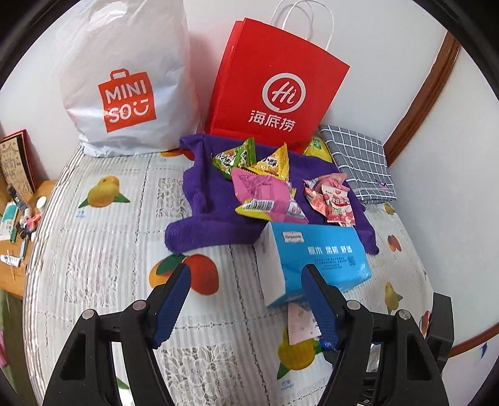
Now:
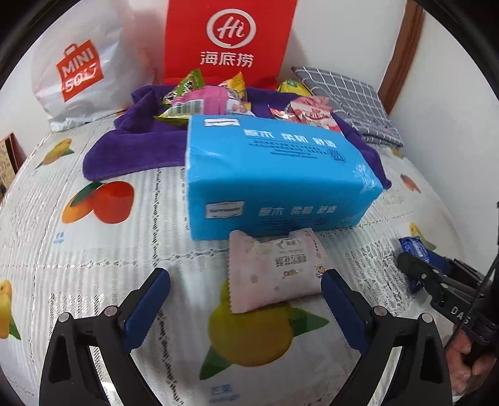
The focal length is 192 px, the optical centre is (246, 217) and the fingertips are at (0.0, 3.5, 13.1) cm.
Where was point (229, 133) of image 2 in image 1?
[299, 251]
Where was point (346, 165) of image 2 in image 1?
[355, 268]
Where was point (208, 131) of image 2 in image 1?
[287, 246]
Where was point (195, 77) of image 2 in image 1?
[249, 147]
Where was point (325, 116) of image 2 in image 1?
[344, 202]
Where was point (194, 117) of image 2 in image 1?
[272, 225]
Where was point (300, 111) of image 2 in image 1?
[328, 196]
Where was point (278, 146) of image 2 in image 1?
[324, 262]
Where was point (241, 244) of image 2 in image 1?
[295, 310]
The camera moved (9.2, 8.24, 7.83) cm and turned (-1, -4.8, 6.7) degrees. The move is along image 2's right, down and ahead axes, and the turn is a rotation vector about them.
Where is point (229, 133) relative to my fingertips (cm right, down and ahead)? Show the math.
Same point in image 1: (299, 251)
Lens distortion: small
Corrected for the turn = (299, 251) rotated by (1, 4.8, -6.7) degrees = (320, 241)
Parallax in y = 241 - 133 = 108 px
Pixels from centre = 241 - 217 = 24 px
Depth = (focal length * move down - pixels from centre * move ahead) / parallax = (192 * 8.24 - 24 * 7.83) / 108 = (1582.08 - 187.92) / 108 = 1394.16 / 108 = 12.9 cm
Right of the camera ≈ -1.2 cm
Down from the camera ≈ -6.0 cm
From the fingertips = (right, down, depth) - fingertips = (-1.2, -6.0, 12.9) - (0.0, 3.5, 13.1) = (-1.2, -9.5, -0.2) cm
If I closed now, would that point be between the fingertips? no
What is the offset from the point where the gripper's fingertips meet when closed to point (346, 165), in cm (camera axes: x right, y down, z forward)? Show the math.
Same point in image 1: (355, 268)
Lens distortion: too large to triangulate
Depth ≈ 12.6 cm
Right of the camera ≈ 7.5 cm
Down from the camera ≈ -3.8 cm
From the fingertips = (right, down, depth) - fingertips = (7.5, -3.8, 12.6) - (0.0, 3.5, 13.1) = (7.5, -7.3, -0.5) cm
If I closed now, would that point be between the fingertips? no
